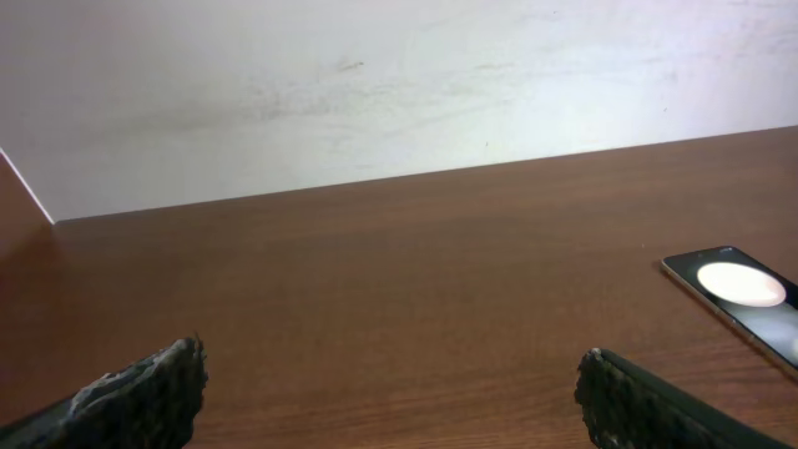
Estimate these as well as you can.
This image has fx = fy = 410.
The fingertips would draw level with the phone after a forward move of 19.3 cm.
Taken left-right from the claw, the phone is located 28.0 cm to the right.
